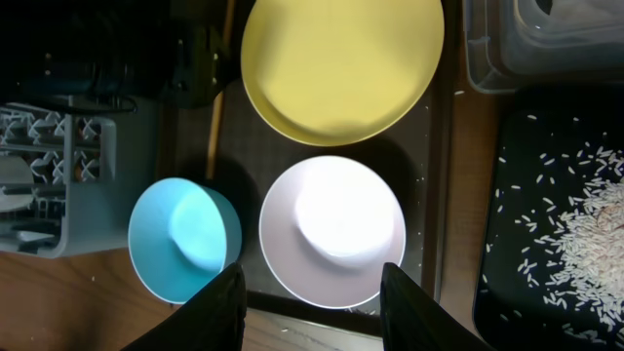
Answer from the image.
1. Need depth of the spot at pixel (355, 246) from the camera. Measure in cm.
Approx. 28cm
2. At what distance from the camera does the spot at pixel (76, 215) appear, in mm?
Approx. 287mm
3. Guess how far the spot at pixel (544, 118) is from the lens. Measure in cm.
Approx. 24cm
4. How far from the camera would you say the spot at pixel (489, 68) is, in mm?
Approx. 252mm
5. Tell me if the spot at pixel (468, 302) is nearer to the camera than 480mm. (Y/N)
Y
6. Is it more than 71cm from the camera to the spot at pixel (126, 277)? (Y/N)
N
